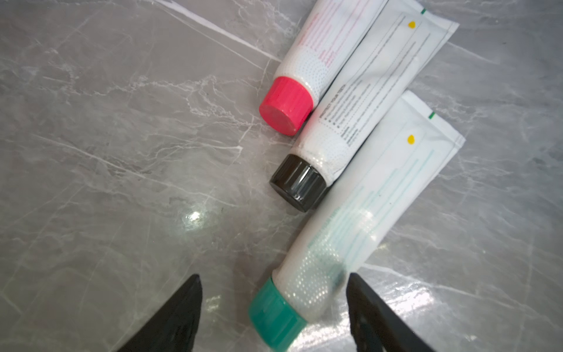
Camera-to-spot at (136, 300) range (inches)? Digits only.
4.8
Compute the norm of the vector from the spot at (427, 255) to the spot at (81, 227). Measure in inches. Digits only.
8.8
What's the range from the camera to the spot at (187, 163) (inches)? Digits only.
5.3
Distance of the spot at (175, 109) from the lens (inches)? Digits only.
5.5
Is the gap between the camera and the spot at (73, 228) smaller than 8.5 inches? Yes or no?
Yes.
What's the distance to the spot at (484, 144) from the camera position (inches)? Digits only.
5.1
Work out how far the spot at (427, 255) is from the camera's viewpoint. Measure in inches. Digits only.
4.8
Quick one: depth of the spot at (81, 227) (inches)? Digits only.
5.1
